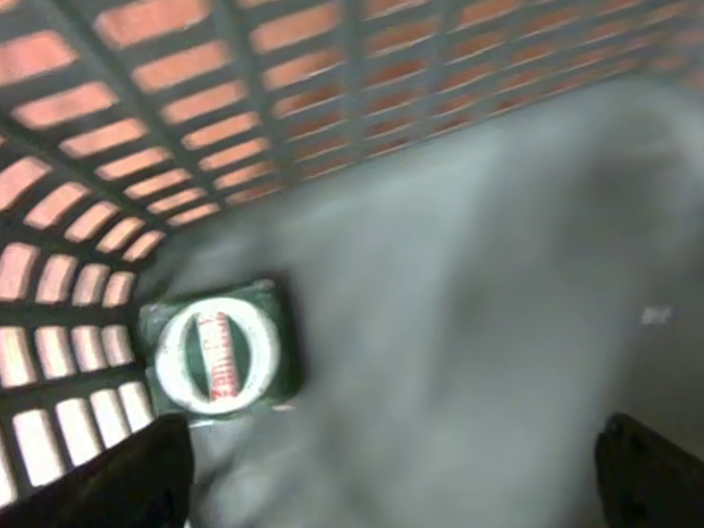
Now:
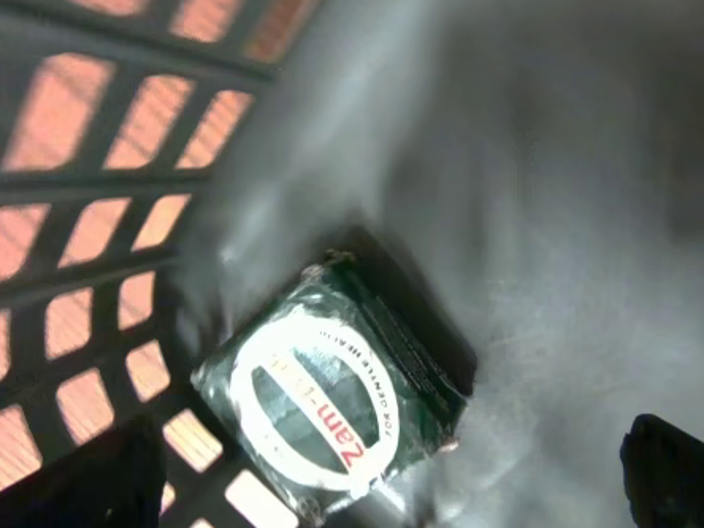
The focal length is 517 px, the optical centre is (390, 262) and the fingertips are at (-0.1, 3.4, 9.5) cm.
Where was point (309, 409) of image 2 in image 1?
[209, 357]
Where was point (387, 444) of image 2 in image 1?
[247, 394]
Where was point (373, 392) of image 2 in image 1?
[256, 360]
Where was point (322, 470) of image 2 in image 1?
[194, 397]
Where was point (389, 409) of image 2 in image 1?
[258, 373]
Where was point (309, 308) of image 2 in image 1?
[250, 300]
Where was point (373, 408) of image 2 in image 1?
[250, 370]
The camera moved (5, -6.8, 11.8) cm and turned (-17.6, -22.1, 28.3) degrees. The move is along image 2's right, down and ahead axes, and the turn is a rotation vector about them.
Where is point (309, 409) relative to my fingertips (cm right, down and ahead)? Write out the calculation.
Same point in image 1: (209, 357)
Lens distortion: small
Corrected for the turn = (209, 357) rotated by (17.6, 22.1, -28.3) degrees = (435, 223)
Shift in y = 223 − 409 = -186 px
Pixels from centre = 223 − 262 = -39 px
Depth = (focal length × move down − pixels from centre × move ahead) ÷ shift = (517 × (-6.8) − (-39) × 11.8) ÷ (-186) = (-3515.6 − (-460.2)) ÷ (-186) = -3055.4 ÷ (-186) = 16.4 cm
Right of the camera = (x − centre x) × depth ÷ focal length = (309 − 390) × 16.4 ÷ 517 = -2.6 cm
Down from the camera = (y − centre y) × depth ÷ focal length = (409 − 262) × 16.4 ÷ 517 = 4.7 cm
Offset = (right, down, depth) − fingertips = (-2.6, 4.7, 16.4) − (-0.1, 3.4, 9.5) = (-2.5, 1.3, 6.9) cm
Is that point where the fingertips would close? no
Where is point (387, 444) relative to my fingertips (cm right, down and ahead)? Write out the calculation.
Same point in image 1: (247, 394)
Lens distortion: small
Corrected for the turn = (247, 394) rotated by (17.6, 22.1, -28.3) degrees = (483, 237)
Shift in y = 237 − 444 = -207 px
Pixels from centre = 237 − 262 = -25 px
Depth = (focal length × move down − pixels from centre × move ahead) ÷ shift = (517 × (-6.8) − (-25) × 11.8) ÷ (-207) = (-3515.6 − (-295)) ÷ (-207) = -3220.6 ÷ (-207) = 15.6 cm
Right of the camera = (x − centre x) × depth ÷ focal length = (387 − 390) × 15.6 ÷ 517 = -0.1 cm
Down from the camera = (y − centre y) × depth ÷ focal length = (444 − 262) × 15.6 ÷ 517 = 5.5 cm
Offset = (right, down, depth) − fingertips = (-0.1, 5.5, 15.6) − (-0.1, 3.4, 9.5) = (0.0, 2.1, 6.1) cm
Is that point where the fingertips would close? no
